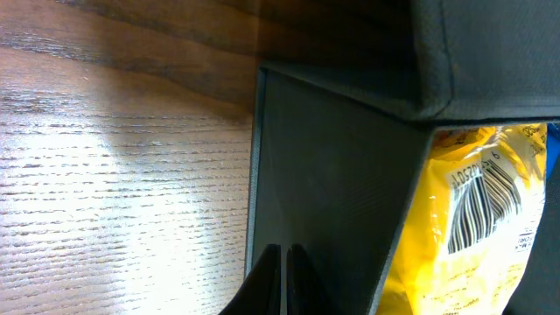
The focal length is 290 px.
Depth estimate for the point at (181, 138), please. Round it. Answer: 0.11 m
Calculate the distance from the point at (140, 207) to the point at (181, 138). Round it. Answer: 0.03 m
Which of these two is further from the camera: the point at (542, 107), the point at (140, 207)? Answer: the point at (140, 207)
Distance, the point at (542, 107) to the point at (360, 294)? Round it. Answer: 0.06 m
Range to the point at (298, 170)? Round it. Answer: 0.10 m
What is the direct line distance between the point at (69, 278) and the point at (298, 170)? Round it. Answer: 0.11 m
Under 0.02 m from the camera, the point at (416, 129)? Answer: no
How far does the point at (360, 294) lie from the point of view of this shot? Round it. Answer: 0.07 m
